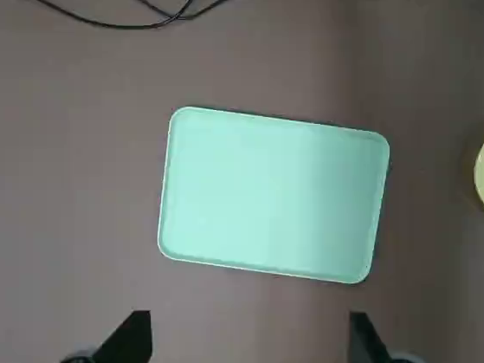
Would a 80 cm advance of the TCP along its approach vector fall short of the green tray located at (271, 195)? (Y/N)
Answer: N.
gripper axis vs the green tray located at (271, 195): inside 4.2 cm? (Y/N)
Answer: Y.
